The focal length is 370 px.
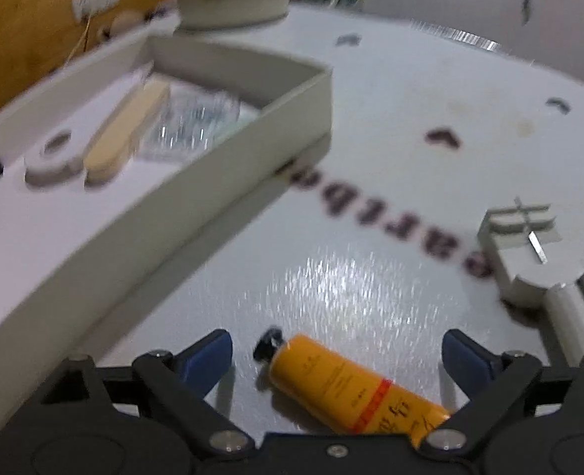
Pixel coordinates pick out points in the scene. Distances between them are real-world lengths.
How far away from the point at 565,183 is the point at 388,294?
17.4 centimetres

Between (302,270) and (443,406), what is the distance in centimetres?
9.9

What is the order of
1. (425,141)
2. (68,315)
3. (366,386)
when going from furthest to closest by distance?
(425,141), (68,315), (366,386)

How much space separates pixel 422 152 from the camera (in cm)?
25.3

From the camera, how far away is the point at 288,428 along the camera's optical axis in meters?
0.143

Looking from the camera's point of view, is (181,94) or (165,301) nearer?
(165,301)

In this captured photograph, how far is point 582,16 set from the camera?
64.5cm

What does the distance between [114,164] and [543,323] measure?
300 mm

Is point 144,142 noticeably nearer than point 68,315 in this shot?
No

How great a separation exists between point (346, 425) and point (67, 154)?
0.289m

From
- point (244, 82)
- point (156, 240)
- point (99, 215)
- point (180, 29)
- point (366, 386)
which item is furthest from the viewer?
point (180, 29)

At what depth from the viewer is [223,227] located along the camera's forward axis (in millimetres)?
222

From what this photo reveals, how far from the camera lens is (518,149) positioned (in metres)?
0.249

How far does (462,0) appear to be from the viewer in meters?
0.876

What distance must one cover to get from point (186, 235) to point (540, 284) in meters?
0.192

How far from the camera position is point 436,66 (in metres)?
0.352

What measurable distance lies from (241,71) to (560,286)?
28.9 centimetres

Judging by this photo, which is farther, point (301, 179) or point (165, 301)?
point (301, 179)

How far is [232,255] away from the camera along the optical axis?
0.207m

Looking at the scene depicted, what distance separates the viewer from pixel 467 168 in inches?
9.34

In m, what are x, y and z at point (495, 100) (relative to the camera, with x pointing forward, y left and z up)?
(0.300, -0.192, 0.134)

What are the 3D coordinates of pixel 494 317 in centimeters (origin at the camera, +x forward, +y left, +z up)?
(16.3, -10.0, -4.0)

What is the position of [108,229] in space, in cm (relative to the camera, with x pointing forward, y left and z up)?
(15.9, 8.6, 0.4)
